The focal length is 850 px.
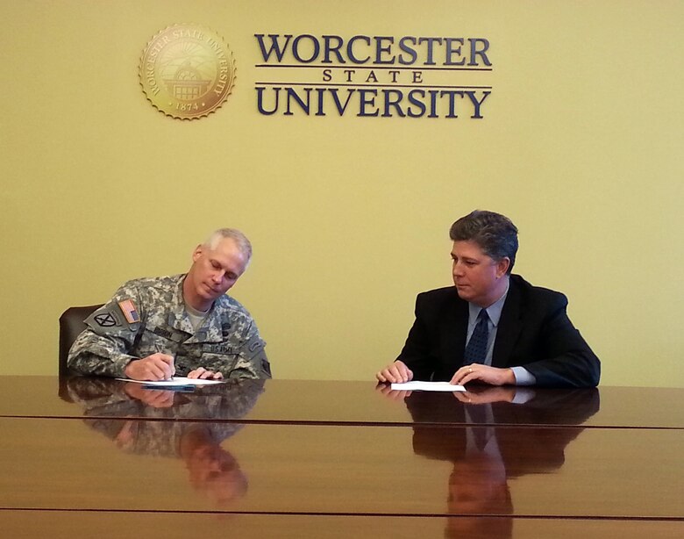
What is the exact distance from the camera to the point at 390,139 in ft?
13.3

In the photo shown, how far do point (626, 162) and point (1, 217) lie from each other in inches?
119

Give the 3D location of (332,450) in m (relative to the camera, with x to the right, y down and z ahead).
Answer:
(-0.02, 0.37, 1.72)

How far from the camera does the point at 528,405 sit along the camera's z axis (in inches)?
95.7

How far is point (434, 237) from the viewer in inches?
160

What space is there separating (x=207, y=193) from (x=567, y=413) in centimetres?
229

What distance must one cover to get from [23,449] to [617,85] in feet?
10.9

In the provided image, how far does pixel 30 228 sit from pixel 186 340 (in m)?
1.30

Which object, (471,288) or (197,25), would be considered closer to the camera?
(471,288)

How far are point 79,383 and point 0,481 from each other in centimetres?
136

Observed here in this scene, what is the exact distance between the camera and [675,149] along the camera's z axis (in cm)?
406

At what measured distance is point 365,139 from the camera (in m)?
4.05

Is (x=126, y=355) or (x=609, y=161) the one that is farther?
(x=609, y=161)

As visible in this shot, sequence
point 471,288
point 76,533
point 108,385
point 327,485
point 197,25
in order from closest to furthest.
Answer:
point 76,533 < point 327,485 < point 108,385 < point 471,288 < point 197,25

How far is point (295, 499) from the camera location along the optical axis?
53.2 inches

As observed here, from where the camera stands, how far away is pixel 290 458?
1.64 meters

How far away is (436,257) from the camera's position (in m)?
4.06

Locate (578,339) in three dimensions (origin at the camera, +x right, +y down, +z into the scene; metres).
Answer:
(0.86, 0.25, 3.09)

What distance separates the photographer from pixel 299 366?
4086 millimetres

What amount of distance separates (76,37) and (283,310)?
1.64m

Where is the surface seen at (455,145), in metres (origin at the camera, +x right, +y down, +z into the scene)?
(0.54, -0.59, 4.05)

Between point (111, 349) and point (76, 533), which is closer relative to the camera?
point (76, 533)

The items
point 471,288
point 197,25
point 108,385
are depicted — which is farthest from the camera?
point 197,25
